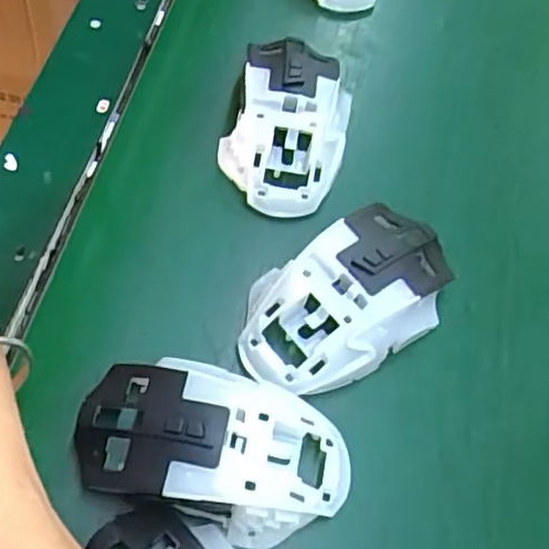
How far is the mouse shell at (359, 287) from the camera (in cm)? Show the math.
Edges: (245, 371), (437, 237)
Actual size ≈ 11.2 cm
Apparent size = √((437 − 245)² + (371 − 237)²) = 234 px
Focal length ≈ 680 px
Distance from the camera = focal length × actual size ÷ apparent size = 680 × 11.2 ÷ 234 = 32.5 cm
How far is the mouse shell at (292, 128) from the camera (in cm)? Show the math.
Edges: (309, 46), (259, 213)
Actual size ≈ 9.6 cm
Apparent size = √((309 − 259)² + (213 − 46)²) = 174 px
Distance from the camera = focal length × actual size ÷ apparent size = 680 × 9.6 ÷ 174 = 37.5 cm
